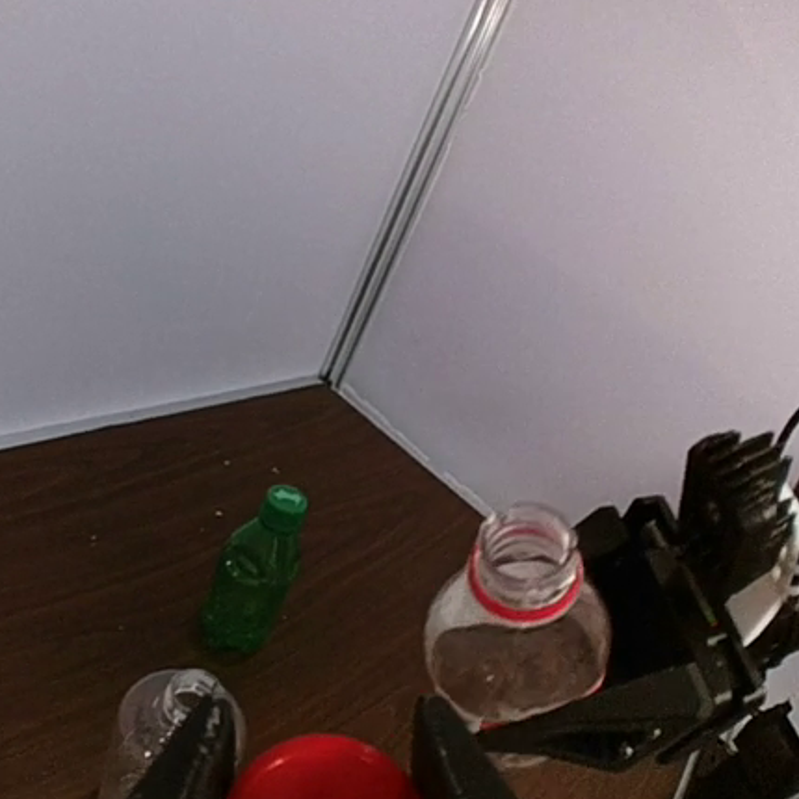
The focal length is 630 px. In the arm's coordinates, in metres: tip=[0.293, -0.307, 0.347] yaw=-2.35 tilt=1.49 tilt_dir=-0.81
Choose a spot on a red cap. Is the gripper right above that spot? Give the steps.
Red cap: at (320, 788)
Where the gripper would land: (324, 722)
Error right in the picture: about -0.001 m
Error up in the picture: about -0.013 m
Picture right, in the arm's axes = (cos(yaw), sin(yaw)) = (cos(-2.35), sin(-2.35)) = (-0.703, -0.711)
Picture up, in the arm's axes = (-sin(yaw), cos(yaw)) = (0.711, -0.703)
Move = error right * picture right + error up * picture up = -0.001 * (-0.703, -0.711) + (-0.013) * (0.711, -0.703) = (-0.009, 0.010) m
New position = tip + move = (0.293, -0.307) + (-0.009, 0.010) = (0.284, -0.297) m
Length of the move = sqrt((-0.009)^2 + 0.010^2) = 0.013 m
Lined up (within 0.02 m)? 0.013 < 0.02, so yes
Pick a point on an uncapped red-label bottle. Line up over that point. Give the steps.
Uncapped red-label bottle: at (519, 632)
Where the gripper would land: (324, 722)
Error right in the picture: about 0.065 m
Error up in the picture: about 0.051 m
Picture right, in the arm's axes = (cos(yaw), sin(yaw)) = (cos(-2.35), sin(-2.35)) = (-0.703, -0.711)
Picture up, in the arm's axes = (-sin(yaw), cos(yaw)) = (0.711, -0.703)
Move = error right * picture right + error up * picture up = 0.065 * (-0.703, -0.711) + 0.051 * (0.711, -0.703) = (-0.009, -0.082) m
New position = tip + move = (0.293, -0.307) + (-0.009, -0.082) = (0.284, -0.389) m
Length of the move = sqrt((-0.009)^2 + (-0.082)^2) = 0.082 m
Lined up to begin with (within 0.02 m)? 0.082 >= 0.02, so no
